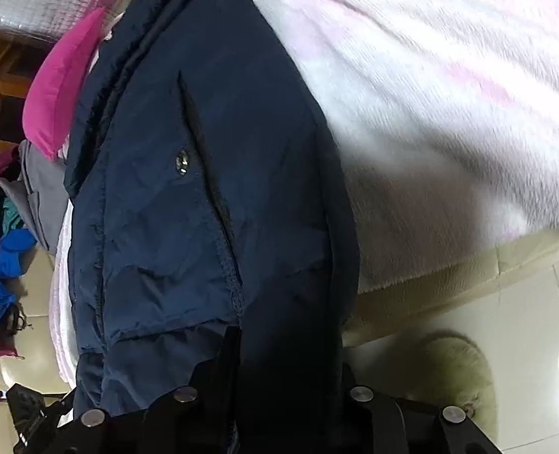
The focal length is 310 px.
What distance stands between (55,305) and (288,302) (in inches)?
33.39

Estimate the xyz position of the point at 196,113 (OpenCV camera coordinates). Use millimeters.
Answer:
(-50, -71, 176)

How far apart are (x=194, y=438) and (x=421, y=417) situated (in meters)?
0.06

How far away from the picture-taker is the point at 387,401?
69mm

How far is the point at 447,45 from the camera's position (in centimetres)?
9.4

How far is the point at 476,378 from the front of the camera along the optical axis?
325 millimetres

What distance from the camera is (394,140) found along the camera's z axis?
11.3cm

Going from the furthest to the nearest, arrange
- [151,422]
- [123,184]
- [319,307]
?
[123,184] → [319,307] → [151,422]

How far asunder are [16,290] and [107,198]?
769mm

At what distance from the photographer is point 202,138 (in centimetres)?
16.9

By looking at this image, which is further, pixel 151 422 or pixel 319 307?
pixel 319 307

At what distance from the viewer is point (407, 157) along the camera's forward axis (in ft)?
0.36

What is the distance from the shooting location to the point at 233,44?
16.1cm

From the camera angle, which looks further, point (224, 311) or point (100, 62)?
point (100, 62)

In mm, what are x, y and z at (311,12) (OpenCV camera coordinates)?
(18, -116, 136)

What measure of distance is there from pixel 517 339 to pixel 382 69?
1.426 feet

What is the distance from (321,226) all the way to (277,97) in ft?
0.22

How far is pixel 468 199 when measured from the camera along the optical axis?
0.10 m

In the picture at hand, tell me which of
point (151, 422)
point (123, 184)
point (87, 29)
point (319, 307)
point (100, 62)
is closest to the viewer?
point (151, 422)

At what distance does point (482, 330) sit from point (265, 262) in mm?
402

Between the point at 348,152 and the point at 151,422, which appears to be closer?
the point at 151,422

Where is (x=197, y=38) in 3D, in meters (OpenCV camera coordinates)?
(-0.058, -0.140, 0.189)

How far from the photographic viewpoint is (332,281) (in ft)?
0.35
